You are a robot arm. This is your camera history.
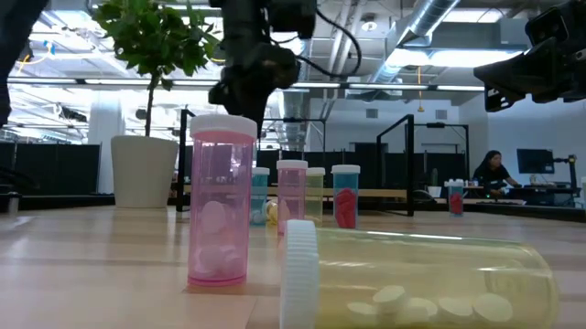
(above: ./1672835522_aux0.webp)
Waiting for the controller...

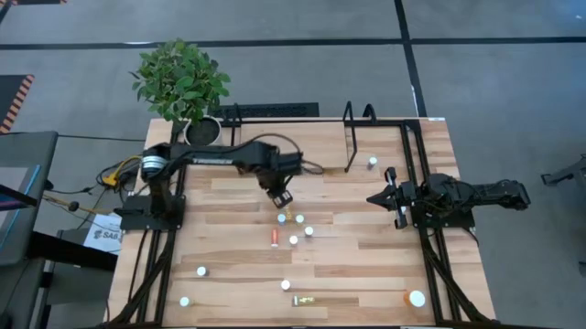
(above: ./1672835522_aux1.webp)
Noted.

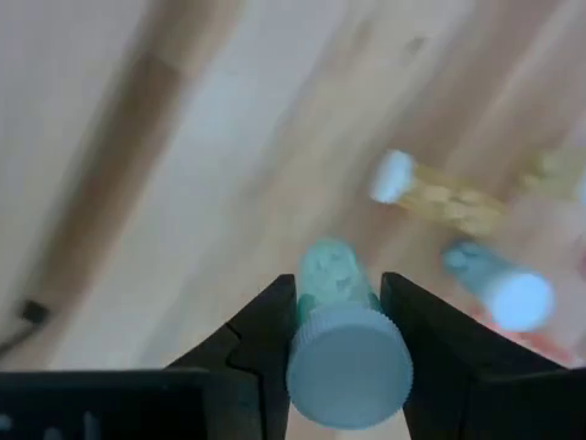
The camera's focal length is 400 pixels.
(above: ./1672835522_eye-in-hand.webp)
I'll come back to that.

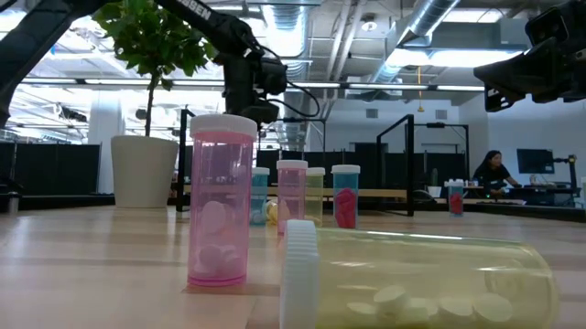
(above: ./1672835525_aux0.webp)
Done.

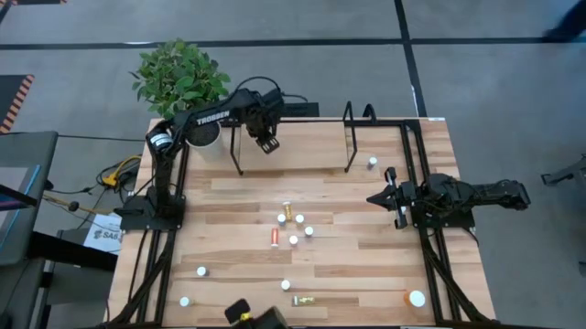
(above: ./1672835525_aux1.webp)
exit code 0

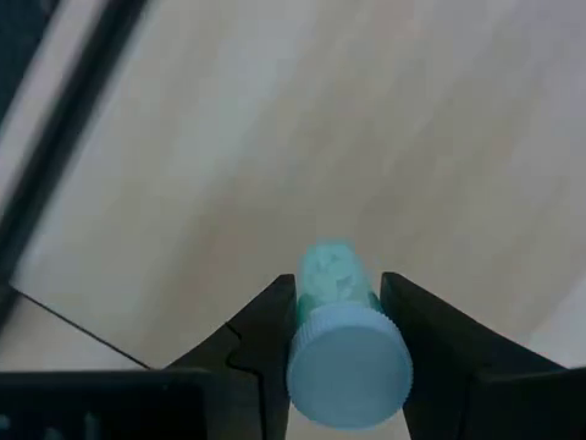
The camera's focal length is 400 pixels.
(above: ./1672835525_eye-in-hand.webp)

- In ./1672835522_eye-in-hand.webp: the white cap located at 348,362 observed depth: 3 inches
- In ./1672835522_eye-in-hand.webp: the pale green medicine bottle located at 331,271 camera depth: 4 inches
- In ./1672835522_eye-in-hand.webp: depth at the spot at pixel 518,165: 8 inches
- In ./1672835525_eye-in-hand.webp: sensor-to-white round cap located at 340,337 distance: 3 inches
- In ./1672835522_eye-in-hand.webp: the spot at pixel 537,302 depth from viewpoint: 7 inches
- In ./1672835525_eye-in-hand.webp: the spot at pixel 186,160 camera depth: 7 inches
